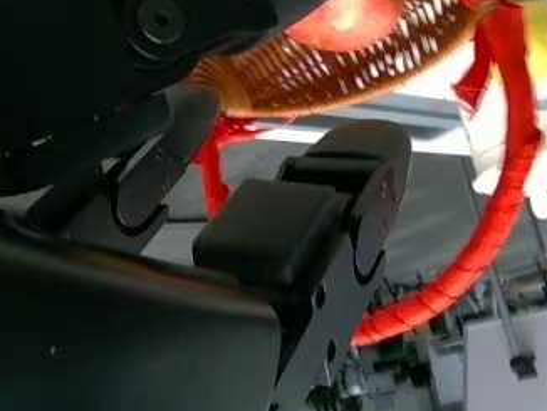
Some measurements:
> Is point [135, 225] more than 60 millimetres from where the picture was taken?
Yes
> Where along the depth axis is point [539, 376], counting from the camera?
1729 millimetres
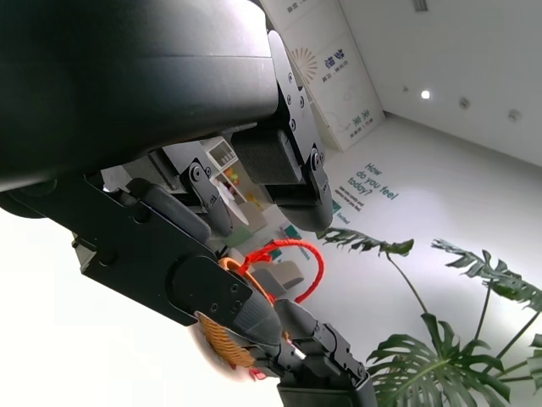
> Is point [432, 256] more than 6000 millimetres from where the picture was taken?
No
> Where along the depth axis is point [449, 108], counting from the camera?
3099 millimetres
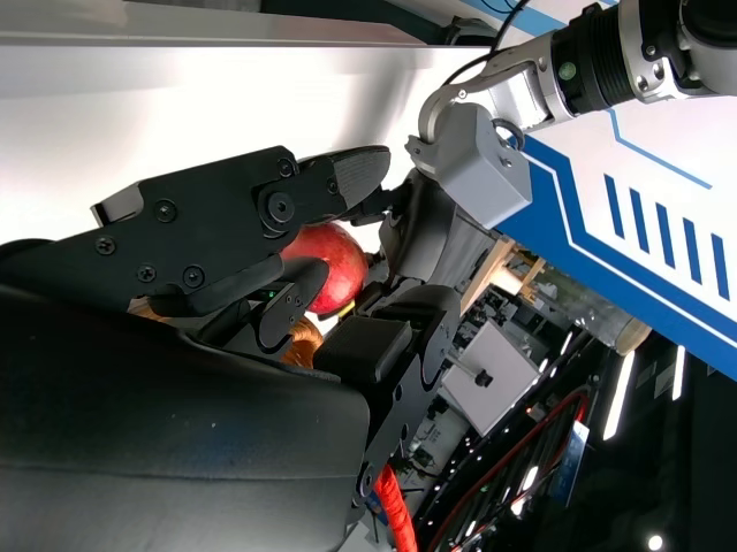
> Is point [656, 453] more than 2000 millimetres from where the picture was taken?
Yes
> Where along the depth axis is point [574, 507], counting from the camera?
4302 millimetres
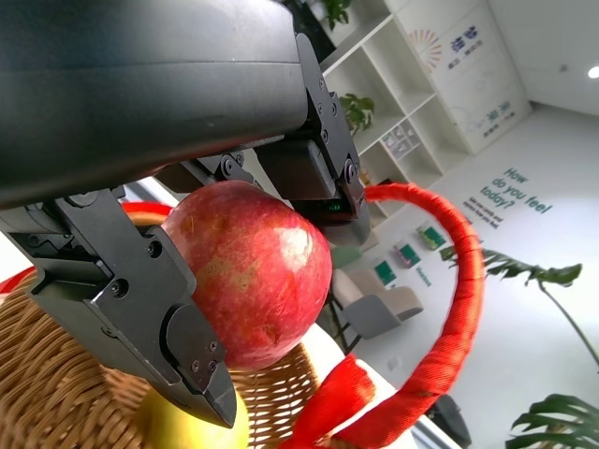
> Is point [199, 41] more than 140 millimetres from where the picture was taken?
No
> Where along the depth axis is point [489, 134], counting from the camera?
3633 millimetres
